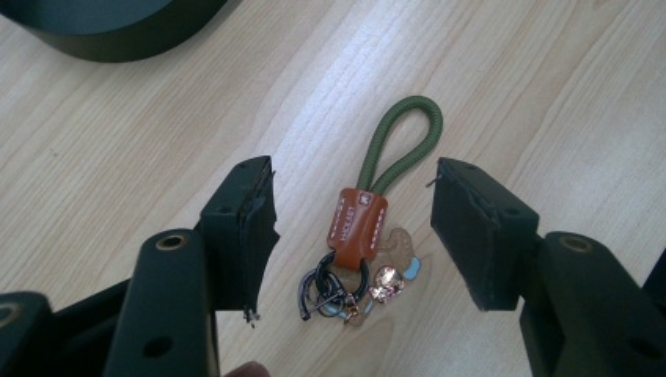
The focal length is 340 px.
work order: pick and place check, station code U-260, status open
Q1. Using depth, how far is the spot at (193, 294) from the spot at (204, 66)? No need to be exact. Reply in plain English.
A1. About 18 cm.

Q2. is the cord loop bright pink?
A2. no, the cord loop is green.

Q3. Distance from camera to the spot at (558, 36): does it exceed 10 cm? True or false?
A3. true

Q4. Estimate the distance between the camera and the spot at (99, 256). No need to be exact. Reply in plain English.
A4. Roughly 19 cm.

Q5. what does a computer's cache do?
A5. it keeps recently or often used data close at hand so the computer can get to it faster.

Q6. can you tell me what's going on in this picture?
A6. a black two-jaw gripper is open around a keychain with a green cord loop, a brown leather piece and some charms, lying on a light wood-look surface with part of a dark round object at the top left.

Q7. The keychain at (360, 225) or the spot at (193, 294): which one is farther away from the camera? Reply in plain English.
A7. The keychain at (360, 225) is the farther one.

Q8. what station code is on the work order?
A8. the station code is U-260.

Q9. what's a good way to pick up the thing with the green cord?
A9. close the jaws gently on the brown leather part or the cord loop, and keep clear of the dangling charms.

